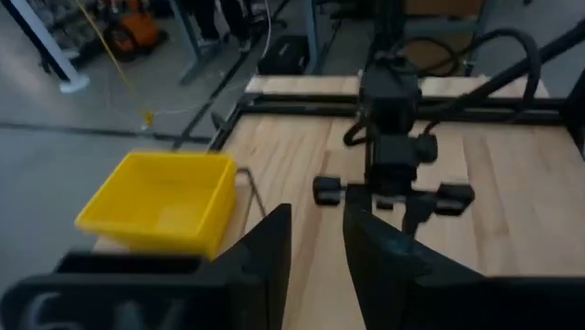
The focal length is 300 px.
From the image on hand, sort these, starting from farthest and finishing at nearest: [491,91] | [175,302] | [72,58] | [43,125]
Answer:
[72,58] > [43,125] > [491,91] > [175,302]

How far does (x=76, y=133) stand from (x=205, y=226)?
301.9cm

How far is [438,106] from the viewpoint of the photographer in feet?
2.228

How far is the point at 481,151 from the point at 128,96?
3.216 meters

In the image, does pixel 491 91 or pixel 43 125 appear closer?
pixel 491 91

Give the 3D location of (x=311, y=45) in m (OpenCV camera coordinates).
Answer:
(0.159, -0.994, 2.510)

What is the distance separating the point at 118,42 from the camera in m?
3.546

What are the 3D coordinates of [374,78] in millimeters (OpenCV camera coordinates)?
(94, -99, 344)

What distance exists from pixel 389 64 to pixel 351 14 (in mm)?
3380

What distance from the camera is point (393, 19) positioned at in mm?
392

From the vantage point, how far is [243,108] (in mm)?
801

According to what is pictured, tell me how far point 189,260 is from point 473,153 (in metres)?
0.565

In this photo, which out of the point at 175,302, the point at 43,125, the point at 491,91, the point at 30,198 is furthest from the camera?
the point at 43,125

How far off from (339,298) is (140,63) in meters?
3.876

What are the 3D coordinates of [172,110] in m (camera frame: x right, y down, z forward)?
(-1.071, -0.483, 2.682)

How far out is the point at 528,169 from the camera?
1.787ft

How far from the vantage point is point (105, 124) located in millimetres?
2690

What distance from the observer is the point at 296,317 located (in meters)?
0.425

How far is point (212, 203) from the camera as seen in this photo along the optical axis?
1.017ft

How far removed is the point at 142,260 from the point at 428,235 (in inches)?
16.32

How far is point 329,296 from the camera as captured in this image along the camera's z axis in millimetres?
439

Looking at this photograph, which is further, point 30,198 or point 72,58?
point 72,58

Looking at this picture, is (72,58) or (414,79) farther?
(72,58)
